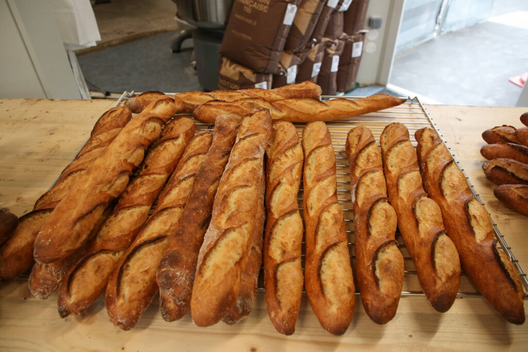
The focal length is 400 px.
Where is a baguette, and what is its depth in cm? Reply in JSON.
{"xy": [232, 223], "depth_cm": 79.4}
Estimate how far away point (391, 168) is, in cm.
100.1
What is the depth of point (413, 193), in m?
0.932
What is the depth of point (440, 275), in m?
0.779
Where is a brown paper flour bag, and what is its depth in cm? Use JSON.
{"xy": [349, 62], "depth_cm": 213.5}
